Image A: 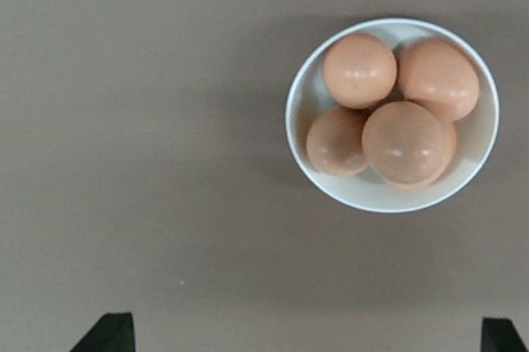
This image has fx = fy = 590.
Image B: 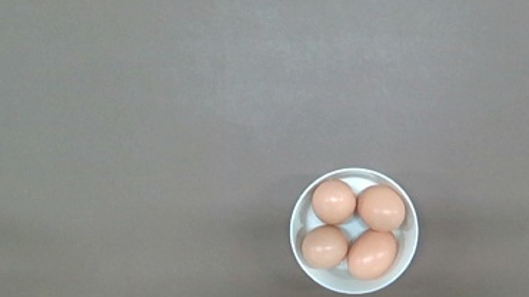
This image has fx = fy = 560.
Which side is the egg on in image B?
Right
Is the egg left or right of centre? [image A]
Right
